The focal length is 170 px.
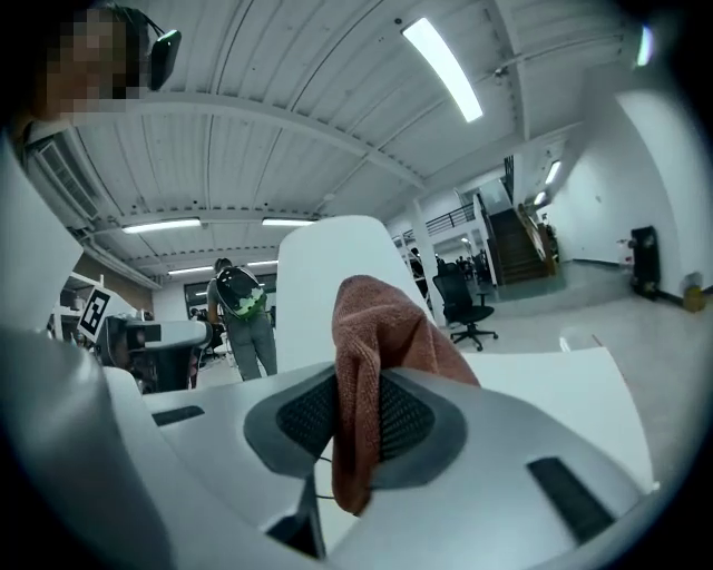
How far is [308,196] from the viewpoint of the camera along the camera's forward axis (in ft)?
9.14

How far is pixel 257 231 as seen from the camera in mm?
3461

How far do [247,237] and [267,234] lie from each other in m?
0.50

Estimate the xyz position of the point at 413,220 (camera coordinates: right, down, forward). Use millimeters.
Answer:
(1116, -1203, 3197)

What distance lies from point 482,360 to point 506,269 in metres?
4.78

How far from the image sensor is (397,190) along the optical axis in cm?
322.2

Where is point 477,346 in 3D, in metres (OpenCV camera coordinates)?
(1.436, 0.801, 1.710)

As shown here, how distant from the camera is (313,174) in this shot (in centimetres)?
226.2

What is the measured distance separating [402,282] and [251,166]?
2595 mm

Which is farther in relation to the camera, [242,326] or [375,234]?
[242,326]

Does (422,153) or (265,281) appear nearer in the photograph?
(422,153)

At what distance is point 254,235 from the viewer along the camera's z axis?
3.61 m

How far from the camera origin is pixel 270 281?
474.3 cm

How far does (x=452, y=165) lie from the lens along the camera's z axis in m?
2.44

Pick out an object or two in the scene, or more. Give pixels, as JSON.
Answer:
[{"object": "cloth", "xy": [373, 369]}, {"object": "lamp shade", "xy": [329, 291]}]

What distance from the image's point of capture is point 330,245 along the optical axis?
0.15 m

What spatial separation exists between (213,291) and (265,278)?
378.7 centimetres

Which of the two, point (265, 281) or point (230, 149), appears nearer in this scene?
point (230, 149)
